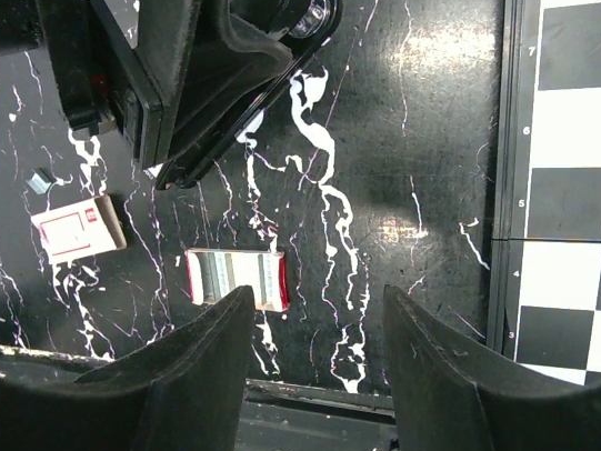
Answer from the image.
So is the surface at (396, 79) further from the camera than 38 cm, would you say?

No

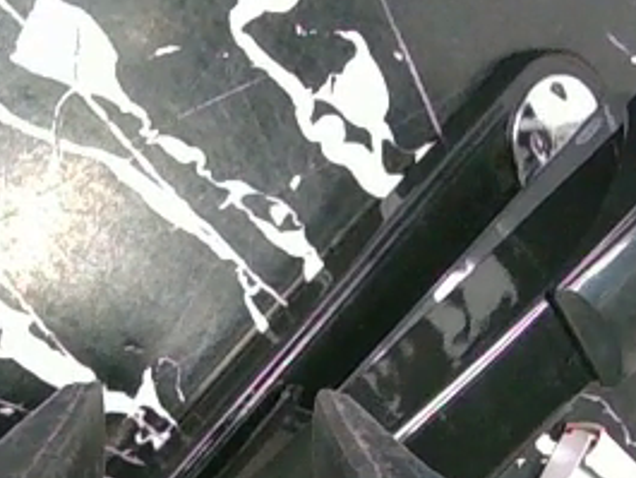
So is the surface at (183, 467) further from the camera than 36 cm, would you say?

No

